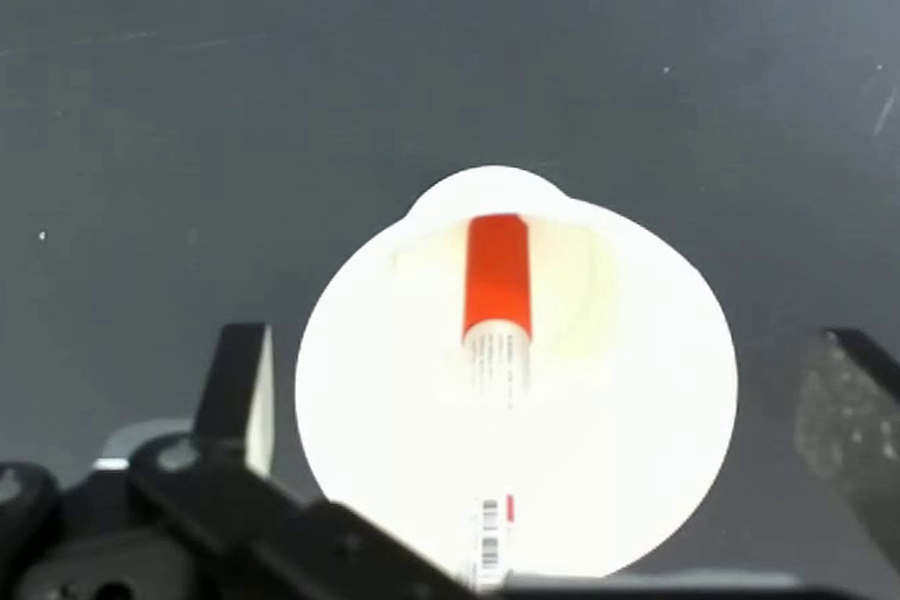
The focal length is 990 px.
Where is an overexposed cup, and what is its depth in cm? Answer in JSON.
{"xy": [649, 411], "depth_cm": 23.1}
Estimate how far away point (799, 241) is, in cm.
29.8
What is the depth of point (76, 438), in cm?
34.1
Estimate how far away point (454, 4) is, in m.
0.29
